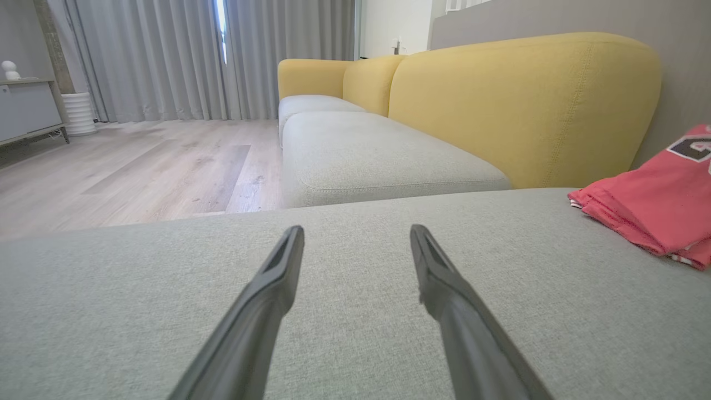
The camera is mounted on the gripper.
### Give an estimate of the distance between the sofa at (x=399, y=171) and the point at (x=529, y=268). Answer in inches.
15.6 in

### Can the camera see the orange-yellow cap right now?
no

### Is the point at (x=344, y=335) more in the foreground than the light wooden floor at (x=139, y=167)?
yes

